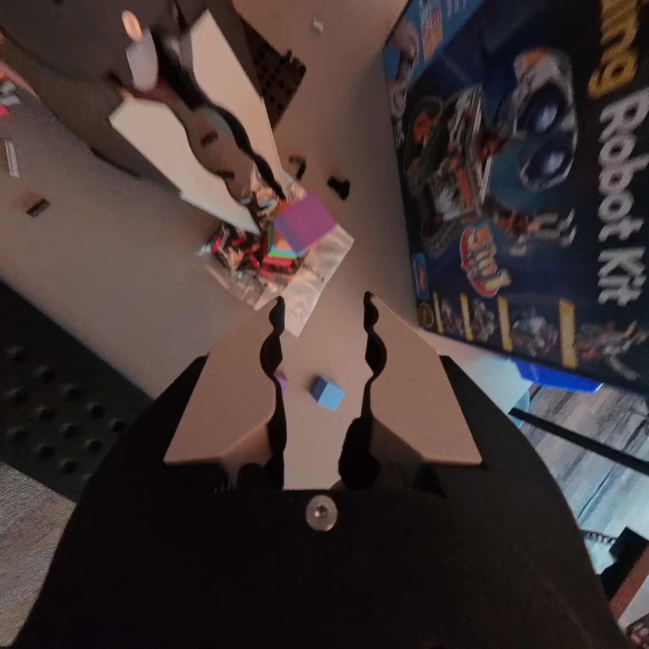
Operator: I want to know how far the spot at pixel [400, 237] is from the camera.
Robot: 32.9 centimetres
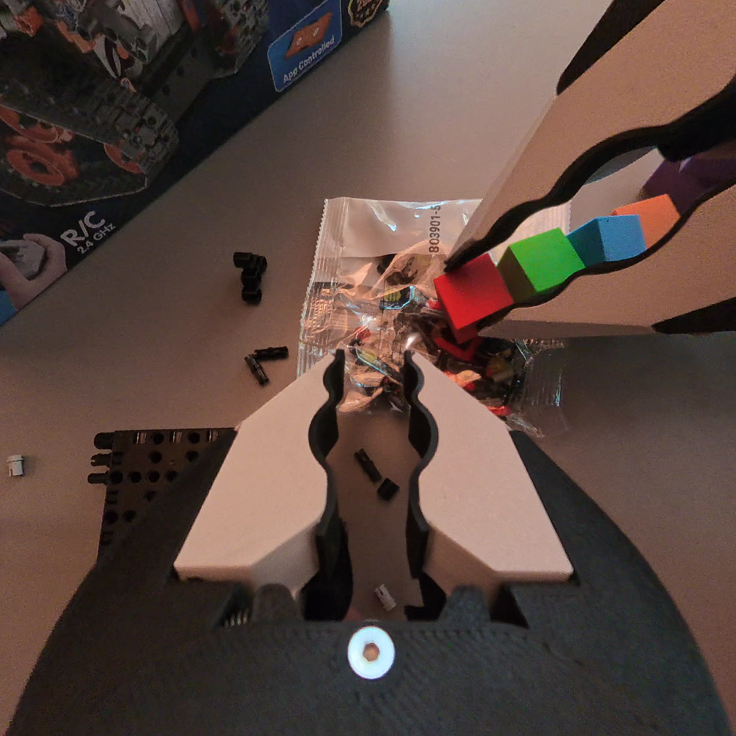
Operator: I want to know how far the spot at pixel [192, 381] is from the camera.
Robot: 19.1 centimetres
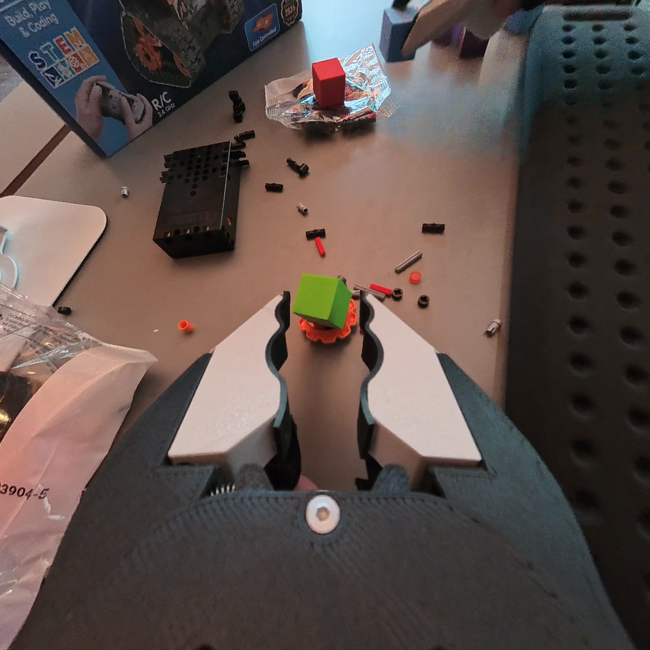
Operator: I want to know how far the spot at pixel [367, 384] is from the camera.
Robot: 8.1 centimetres
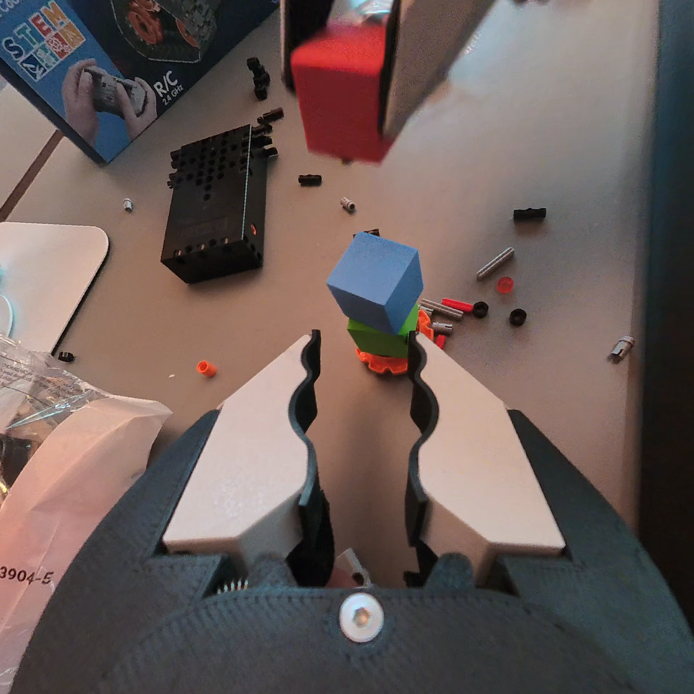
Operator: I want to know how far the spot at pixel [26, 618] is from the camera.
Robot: 14.9 centimetres
